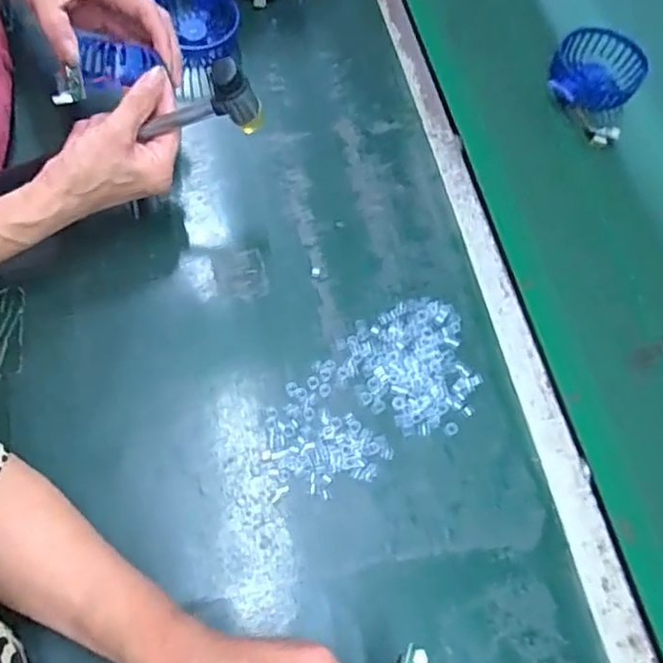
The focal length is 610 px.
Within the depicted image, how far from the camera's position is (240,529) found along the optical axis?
42.6 centimetres

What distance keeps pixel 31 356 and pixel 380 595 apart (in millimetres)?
315

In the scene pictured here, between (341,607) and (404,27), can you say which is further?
(404,27)

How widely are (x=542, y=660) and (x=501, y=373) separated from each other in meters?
0.208

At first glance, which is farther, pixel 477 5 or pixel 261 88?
pixel 477 5

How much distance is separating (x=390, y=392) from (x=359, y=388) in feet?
0.080

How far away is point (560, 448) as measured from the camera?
0.496 m

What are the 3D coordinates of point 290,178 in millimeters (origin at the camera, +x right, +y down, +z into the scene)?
(-39, -138, 565)

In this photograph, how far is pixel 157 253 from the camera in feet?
1.675

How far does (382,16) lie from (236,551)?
55.7 cm

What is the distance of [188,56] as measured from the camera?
0.589 metres

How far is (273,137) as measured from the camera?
1.908 feet

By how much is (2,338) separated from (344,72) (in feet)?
1.361

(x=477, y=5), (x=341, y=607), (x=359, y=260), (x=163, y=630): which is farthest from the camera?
(x=477, y=5)

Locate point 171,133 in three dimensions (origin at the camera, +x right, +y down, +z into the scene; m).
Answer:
(-0.125, -0.153, 0.467)

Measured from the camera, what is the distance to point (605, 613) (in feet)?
1.468

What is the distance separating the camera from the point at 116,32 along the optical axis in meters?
0.522

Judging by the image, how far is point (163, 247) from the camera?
515 millimetres

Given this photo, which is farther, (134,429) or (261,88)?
(261,88)

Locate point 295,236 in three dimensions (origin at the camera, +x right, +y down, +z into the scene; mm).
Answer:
(-33, -82, 538)

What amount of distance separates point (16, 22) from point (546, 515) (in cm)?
66.5

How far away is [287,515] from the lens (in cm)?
43.6

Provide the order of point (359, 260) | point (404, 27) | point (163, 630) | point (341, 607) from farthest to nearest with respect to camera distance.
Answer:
point (404, 27)
point (359, 260)
point (341, 607)
point (163, 630)
